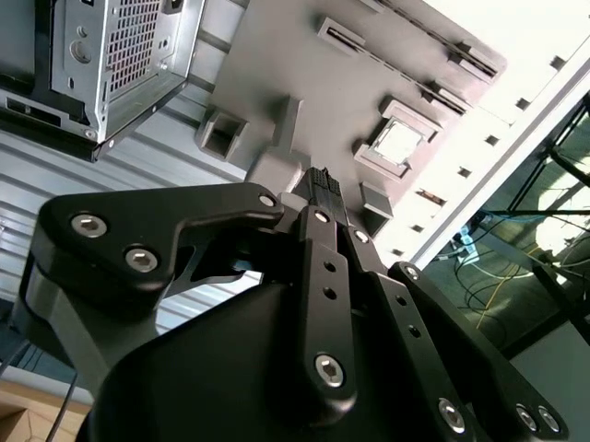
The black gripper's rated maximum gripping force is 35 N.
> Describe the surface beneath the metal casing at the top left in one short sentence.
It is a light grey surface with parallel ridges or slats.
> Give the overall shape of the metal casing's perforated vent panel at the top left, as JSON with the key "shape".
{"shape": "rectangular"}
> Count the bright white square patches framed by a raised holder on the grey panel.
Just one
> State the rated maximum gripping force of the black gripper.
35 N
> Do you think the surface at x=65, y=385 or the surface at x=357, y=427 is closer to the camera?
surface at x=357, y=427
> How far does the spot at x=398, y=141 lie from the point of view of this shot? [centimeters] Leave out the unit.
34.0
